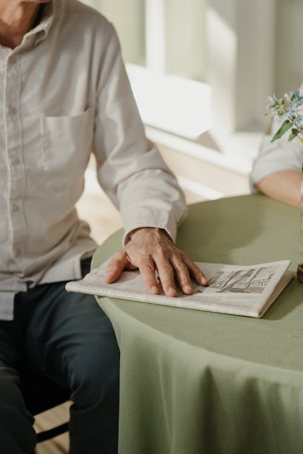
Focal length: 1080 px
<question>What is the distance between the camera and the folded newspaper near (211, 298)? I need it in metres. Return JSON.</question>
<answer>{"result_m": 1.75}</answer>
<question>Where along the depth axis is the shirt chest pocket near (66, 142), counting from the camera? I need it in metres. Return JSON.</question>
<answer>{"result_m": 2.14}</answer>
<question>What distance is there between the shirt chest pocket near (66, 142) and the folded newspaper near (211, 298)? I need it in metres. Return JSON.</question>
<answer>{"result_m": 0.55}</answer>
<question>Estimate how far the surface at (100, 102) lies from the surface at (74, 25) in the physical scene. I need it in metres. Return JSON.</question>
<answer>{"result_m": 0.16}</answer>
<question>Depth reading at the surface at (100, 102)? I need it in metres. Return JSON.</question>
<answer>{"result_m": 2.18}</answer>
<question>From where this photo was taken, how far away is the surface at (74, 25)? I need it in metres. Return JSON.</question>
<answer>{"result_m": 2.17}</answer>
<question>Tell me the distance between the surface at (124, 272) and the surface at (79, 167). I need it in metres. Return JSON.</question>
<answer>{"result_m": 0.34}</answer>
